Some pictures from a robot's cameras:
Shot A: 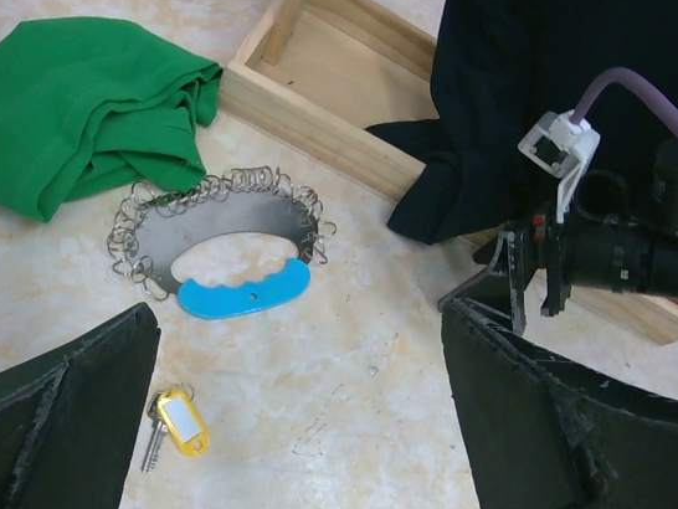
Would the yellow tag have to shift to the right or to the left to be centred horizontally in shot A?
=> right
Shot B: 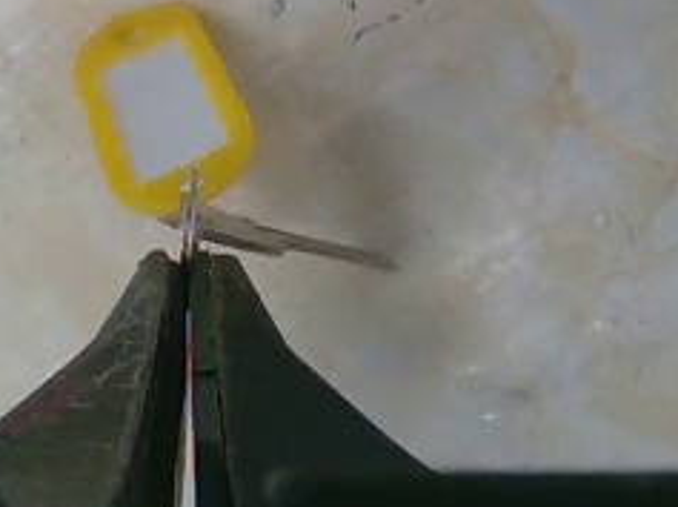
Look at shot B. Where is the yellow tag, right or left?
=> left
